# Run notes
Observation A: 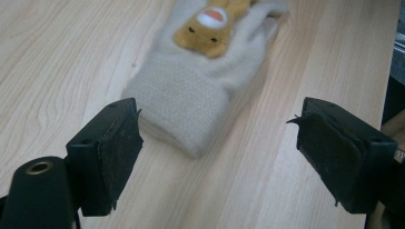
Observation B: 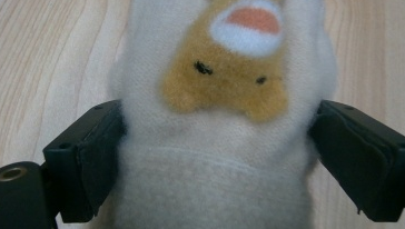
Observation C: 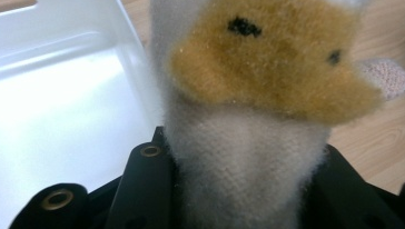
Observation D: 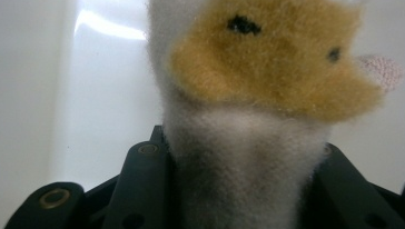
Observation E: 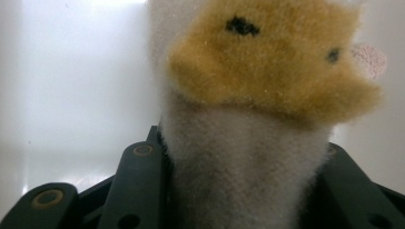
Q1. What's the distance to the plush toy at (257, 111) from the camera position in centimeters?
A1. In this image, the depth of the plush toy at (257, 111) is roughly 6.2 cm.

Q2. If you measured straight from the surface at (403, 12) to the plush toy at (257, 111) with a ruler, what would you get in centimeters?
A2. A straight line from the surface at (403, 12) to the plush toy at (257, 111) would be 17.2 cm long.

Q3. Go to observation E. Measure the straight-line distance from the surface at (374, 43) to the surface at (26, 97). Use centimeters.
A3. The surface at (26, 97) lies at a distance from the surface at (374, 43) of about 20.7 cm.

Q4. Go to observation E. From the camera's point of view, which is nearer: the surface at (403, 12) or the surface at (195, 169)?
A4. The nearer to the camera, of the surface at (403, 12) and the surface at (195, 169), is the surface at (195, 169).

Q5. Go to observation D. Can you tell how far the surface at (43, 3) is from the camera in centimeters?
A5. In camera coordinates, the surface at (43, 3) has a depth of 16.4 cm.

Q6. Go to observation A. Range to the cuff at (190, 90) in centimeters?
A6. Looking through the camera, the cuff at (190, 90) is about 18.0 cm away.

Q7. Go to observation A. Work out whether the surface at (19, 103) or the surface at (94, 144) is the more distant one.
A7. Comparing the surface at (94, 144) and the surface at (19, 103), the more distant object is the surface at (19, 103).

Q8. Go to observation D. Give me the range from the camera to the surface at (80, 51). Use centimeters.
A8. Along the camera's viewing axis, the surface at (80, 51) is 16.8 cm out.

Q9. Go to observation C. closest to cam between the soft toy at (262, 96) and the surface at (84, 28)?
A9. Of the soft toy at (262, 96) and the surface at (84, 28), the camera is closer to the soft toy at (262, 96).

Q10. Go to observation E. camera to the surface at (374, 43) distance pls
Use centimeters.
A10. The range from the camera to the surface at (374, 43) is 15.9 cm.

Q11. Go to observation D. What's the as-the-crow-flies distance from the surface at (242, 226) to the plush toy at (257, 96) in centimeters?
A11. The real-world distance between the surface at (242, 226) and the plush toy at (257, 96) is approximately 3.5 cm.

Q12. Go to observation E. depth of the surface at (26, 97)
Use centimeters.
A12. The photo places the surface at (26, 97) at a depth of 11.6 cm.

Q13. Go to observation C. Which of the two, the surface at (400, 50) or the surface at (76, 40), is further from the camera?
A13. As for the surface at (400, 50) and the surface at (76, 40), the farther away is the surface at (400, 50).

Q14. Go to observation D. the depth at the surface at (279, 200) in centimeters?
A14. Relative to the camera, the surface at (279, 200) sits at a depth of 6.4 cm.

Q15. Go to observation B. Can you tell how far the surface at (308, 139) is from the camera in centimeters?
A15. The distance from the camera to the surface at (308, 139) is 9.7 cm.

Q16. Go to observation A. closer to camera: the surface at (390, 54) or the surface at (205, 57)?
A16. Comparing how far the surface at (390, 54) and the surface at (205, 57) are from the camera, the nearer is the surface at (205, 57).

